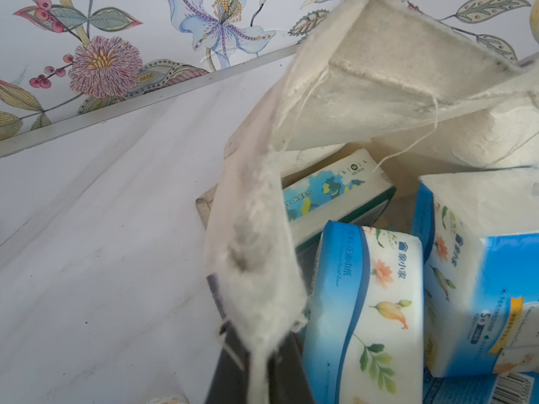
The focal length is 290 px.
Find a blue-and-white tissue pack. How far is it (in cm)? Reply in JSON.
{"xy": [525, 242], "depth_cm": 17.2}
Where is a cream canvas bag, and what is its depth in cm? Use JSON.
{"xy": [391, 87], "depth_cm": 11.3}
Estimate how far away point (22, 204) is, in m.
0.30
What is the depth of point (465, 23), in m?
0.47
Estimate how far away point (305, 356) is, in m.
0.16
